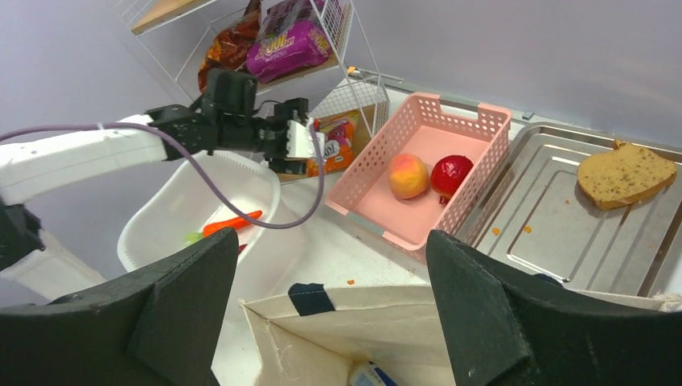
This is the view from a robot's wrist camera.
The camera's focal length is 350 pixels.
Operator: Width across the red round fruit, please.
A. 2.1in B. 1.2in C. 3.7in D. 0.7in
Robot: A.
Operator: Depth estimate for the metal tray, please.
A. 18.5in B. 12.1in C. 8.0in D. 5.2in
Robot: A.
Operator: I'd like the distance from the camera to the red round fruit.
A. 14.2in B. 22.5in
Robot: B.
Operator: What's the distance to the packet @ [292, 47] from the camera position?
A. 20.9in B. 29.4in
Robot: A.
